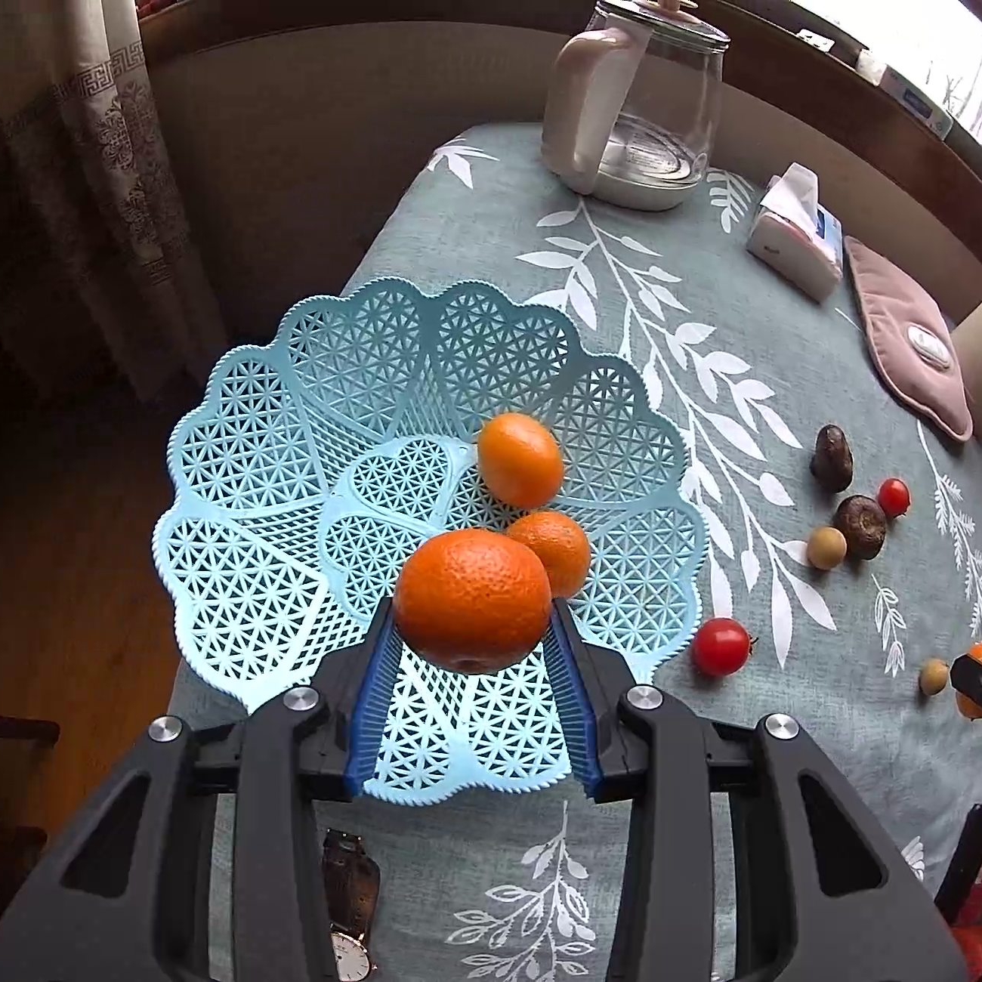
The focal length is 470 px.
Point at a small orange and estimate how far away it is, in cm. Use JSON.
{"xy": [556, 536], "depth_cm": 18.2}
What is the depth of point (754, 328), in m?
0.283
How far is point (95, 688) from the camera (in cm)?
75.3
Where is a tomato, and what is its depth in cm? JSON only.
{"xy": [720, 642], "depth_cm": 18.8}
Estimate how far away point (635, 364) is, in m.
0.261
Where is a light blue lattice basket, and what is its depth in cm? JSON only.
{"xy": [325, 452], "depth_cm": 21.0}
